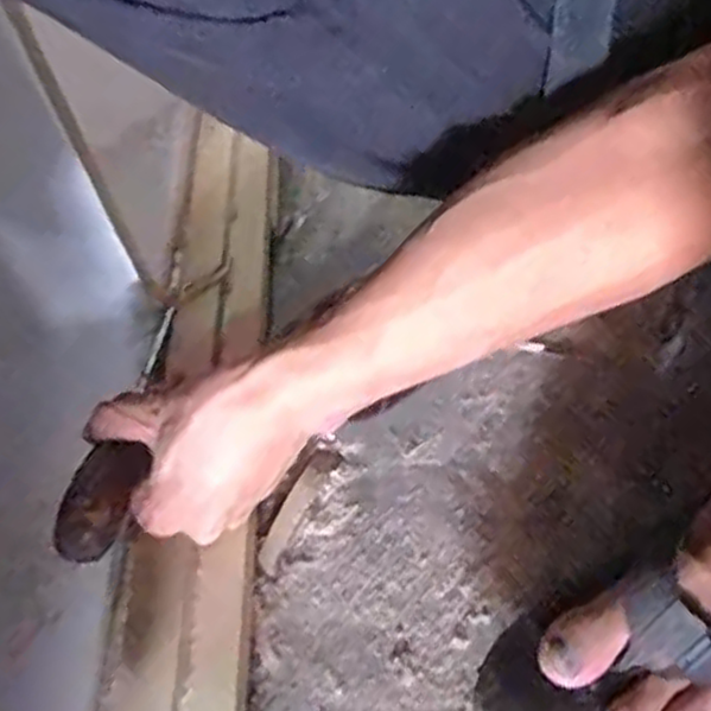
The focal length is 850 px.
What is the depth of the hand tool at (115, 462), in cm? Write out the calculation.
Edges: (175, 311), (55, 551)
Actual size parallel to the image plane: about 15.0 cm
Size in the image = sqrt((175 - 55)^2 + (551 - 311)^2) = 268 px
Depth = focal length * actual size / size in the image = 850 * 15.0 / 268 = 47.6 cm
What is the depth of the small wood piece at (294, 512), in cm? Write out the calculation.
Edges: (330, 448), (260, 569)
Actual size parallel to the image plane: about 8.1 cm
Size in the image = sqrt((330 - 260)^2 + (569 - 448)^2) = 140 px
Depth = focal length * actual size / size in the image = 850 * 8.1 / 140 = 49.2 cm
